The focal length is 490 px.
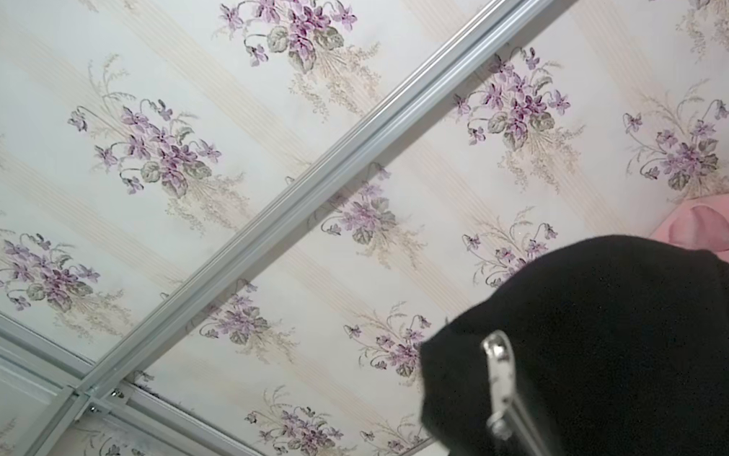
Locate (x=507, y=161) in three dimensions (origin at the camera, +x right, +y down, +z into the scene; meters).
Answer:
(0.163, -0.070, 0.530)

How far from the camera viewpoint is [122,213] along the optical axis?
65.0 centimetres

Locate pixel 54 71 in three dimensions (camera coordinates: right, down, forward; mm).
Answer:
(-292, -147, 567)

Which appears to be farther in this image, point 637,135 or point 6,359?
point 6,359

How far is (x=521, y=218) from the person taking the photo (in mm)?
565

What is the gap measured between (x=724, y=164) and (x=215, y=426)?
0.796 m

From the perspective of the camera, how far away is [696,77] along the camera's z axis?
17.01 inches

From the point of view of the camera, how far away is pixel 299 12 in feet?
1.604

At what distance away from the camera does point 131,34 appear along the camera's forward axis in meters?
0.532

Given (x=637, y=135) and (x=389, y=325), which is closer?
(x=637, y=135)

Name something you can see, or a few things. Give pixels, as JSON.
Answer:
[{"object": "silver buckle", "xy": [523, 420]}]

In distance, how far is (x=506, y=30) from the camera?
0.404m

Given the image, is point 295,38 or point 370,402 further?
point 370,402

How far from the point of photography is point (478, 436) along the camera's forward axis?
0.268 ft

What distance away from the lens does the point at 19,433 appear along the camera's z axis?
0.731 metres

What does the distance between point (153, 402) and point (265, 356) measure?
0.175m

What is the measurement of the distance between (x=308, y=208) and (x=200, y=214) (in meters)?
0.157

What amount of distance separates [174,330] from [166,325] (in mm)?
12
